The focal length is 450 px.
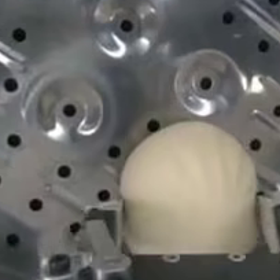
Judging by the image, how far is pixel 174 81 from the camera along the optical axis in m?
0.238

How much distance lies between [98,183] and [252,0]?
127 mm

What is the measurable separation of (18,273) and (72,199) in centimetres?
5.5

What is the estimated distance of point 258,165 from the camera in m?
0.251

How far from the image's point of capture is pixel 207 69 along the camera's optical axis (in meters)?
0.238

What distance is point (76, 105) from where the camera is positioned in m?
0.238

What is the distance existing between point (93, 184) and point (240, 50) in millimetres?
107

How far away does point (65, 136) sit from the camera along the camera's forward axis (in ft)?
0.790

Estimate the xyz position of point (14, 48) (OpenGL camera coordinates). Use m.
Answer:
(-0.062, 0.046, -0.228)

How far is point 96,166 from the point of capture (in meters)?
0.246

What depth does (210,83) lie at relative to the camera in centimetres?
24.1

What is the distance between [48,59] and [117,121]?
47 millimetres

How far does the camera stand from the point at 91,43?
23.0 centimetres

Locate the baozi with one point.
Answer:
(190, 184)

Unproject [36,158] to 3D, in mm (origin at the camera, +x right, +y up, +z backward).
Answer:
(-54, -9, -242)
